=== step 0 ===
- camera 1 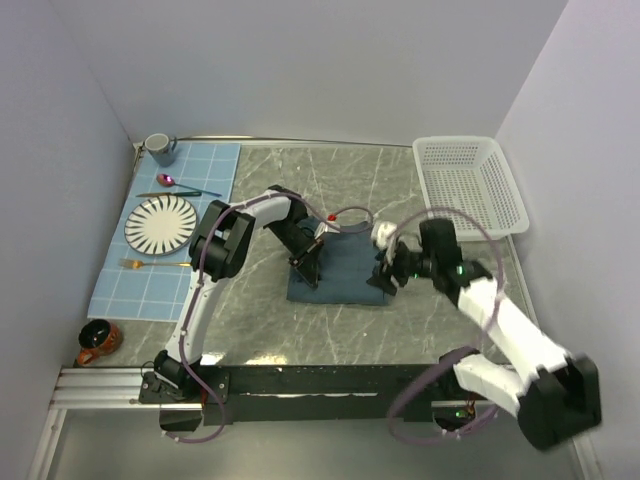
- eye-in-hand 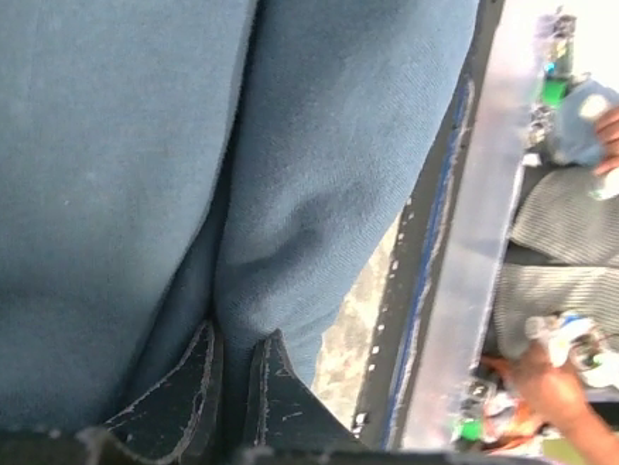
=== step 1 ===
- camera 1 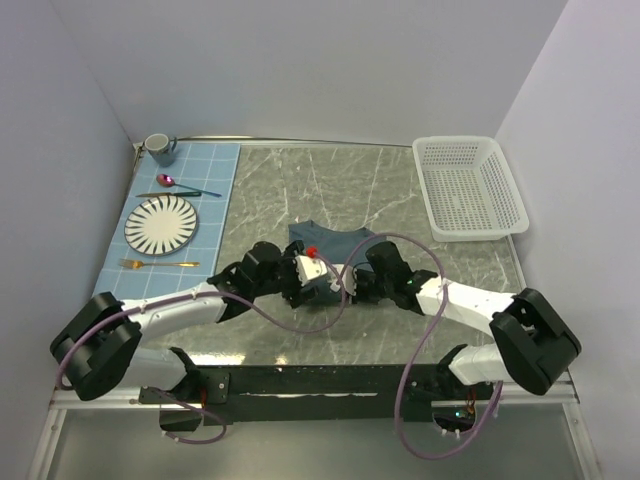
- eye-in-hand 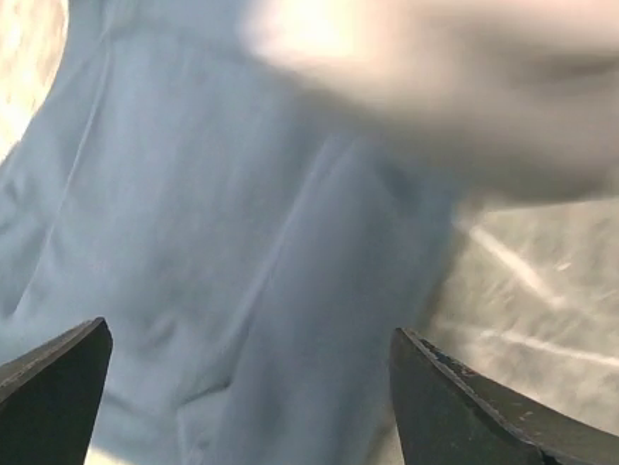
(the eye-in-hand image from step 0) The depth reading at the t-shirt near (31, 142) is 0.093 m.
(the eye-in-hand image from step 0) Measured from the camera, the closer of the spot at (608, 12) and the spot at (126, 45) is the spot at (126, 45).
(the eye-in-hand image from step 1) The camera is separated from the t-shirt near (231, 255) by 0.252 m.
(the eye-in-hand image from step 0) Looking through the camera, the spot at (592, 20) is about 0.933 m away.
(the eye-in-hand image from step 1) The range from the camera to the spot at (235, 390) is 0.234 m.
